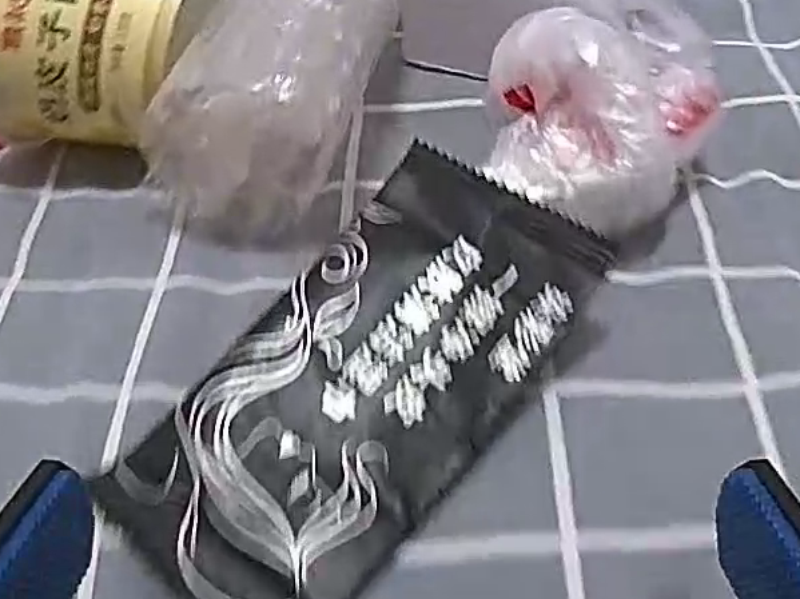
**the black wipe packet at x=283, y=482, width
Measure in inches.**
Approximately 2.2 inches.

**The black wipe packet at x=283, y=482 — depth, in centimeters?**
Approximately 16.4 centimeters.

